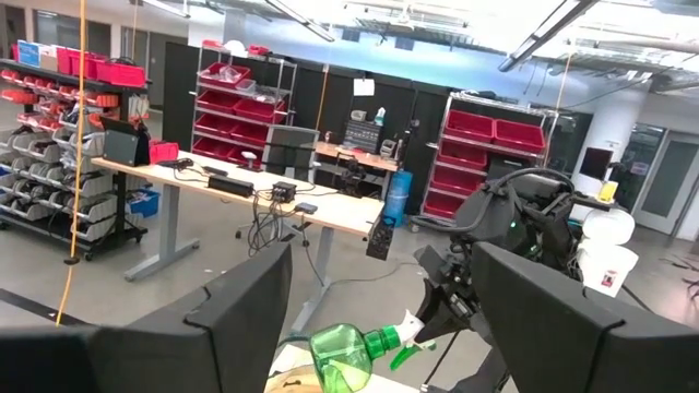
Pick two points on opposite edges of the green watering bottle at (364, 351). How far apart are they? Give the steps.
True size ≈ 14.4 cm
Opposite edges: (316, 369), (419, 332)
Size in pixels = √((419 − 316)² + (369 − 332)²) = 109 px
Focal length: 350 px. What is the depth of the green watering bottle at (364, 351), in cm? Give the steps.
Depth = focal length × true size ÷ size in pixels = 350 × 14.4 ÷ 109 = 46.2 cm
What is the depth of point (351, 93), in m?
4.927
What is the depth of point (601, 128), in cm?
486.2
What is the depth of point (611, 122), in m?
4.843
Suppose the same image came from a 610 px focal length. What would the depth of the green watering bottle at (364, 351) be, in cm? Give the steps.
Depth = focal length × true size ÷ size in pixels = 610 × 14.4 ÷ 109 = 80.6 cm
